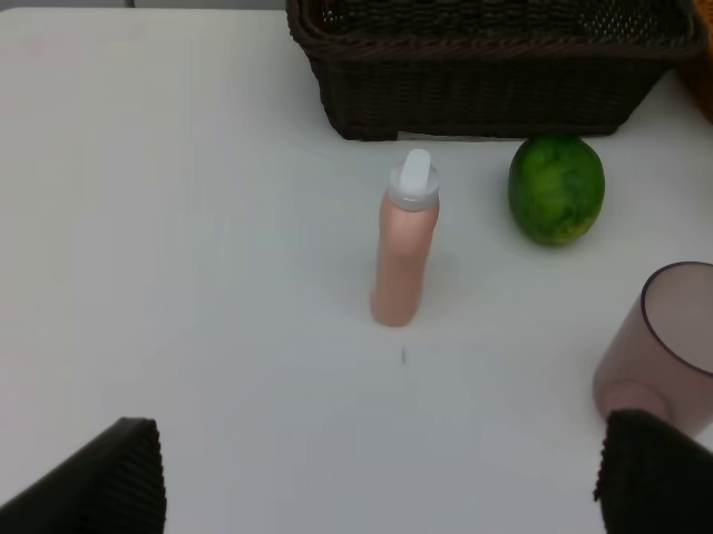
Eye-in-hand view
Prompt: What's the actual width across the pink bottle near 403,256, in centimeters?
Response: 2.9 centimeters.

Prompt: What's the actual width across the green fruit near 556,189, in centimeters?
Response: 6.2 centimeters.

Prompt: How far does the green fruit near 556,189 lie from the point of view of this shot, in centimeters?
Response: 44.2 centimeters.

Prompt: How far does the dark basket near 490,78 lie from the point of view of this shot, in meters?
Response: 0.480 meters.

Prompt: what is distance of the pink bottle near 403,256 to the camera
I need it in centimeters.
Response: 37.4 centimeters.

